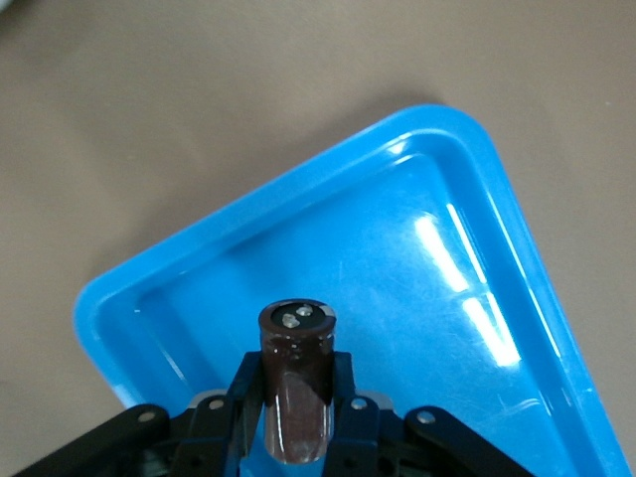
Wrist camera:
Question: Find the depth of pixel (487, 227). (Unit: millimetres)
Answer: About 208 millimetres.

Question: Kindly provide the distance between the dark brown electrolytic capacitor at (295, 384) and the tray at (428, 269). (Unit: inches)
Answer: It comes to 4.8 inches.

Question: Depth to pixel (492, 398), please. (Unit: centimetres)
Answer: It's 25.6 centimetres away.

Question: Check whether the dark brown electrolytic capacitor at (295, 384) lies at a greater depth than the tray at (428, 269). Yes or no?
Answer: no

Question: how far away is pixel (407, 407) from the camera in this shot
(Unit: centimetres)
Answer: About 26.2 centimetres.

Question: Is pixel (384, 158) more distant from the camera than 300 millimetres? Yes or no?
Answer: no

